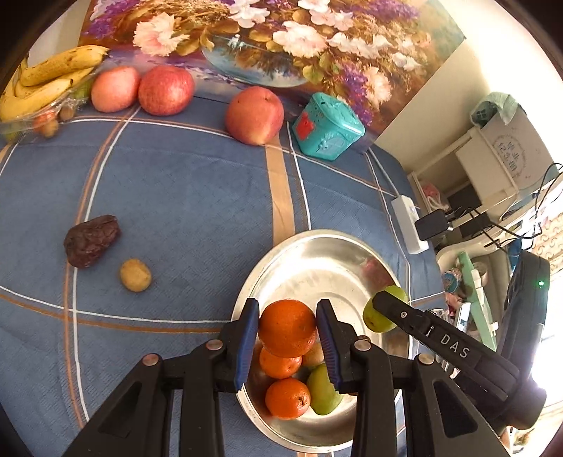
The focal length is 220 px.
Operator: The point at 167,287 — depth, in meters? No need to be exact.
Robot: 0.16 m
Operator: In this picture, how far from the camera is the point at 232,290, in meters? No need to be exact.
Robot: 0.18 m
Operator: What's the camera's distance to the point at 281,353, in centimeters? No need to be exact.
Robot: 11 cm
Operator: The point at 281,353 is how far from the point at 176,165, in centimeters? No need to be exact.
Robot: 20 cm
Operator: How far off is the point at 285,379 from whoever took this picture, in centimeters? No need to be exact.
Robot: 16 cm
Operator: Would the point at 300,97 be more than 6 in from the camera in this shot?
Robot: yes
